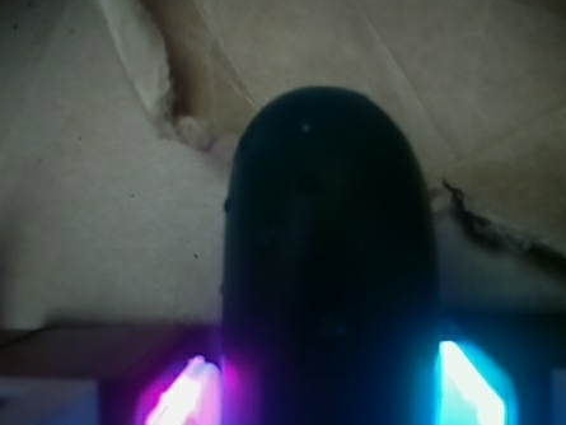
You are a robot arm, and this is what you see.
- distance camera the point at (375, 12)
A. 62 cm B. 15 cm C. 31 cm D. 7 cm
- D
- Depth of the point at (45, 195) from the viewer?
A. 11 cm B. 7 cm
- B
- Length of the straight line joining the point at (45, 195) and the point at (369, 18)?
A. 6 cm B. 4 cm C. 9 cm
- A
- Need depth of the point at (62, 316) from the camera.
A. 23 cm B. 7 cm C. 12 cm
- B
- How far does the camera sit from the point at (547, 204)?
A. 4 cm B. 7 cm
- B
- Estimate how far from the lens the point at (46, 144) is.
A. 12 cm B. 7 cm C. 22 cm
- B
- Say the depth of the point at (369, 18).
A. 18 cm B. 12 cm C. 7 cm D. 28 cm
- C
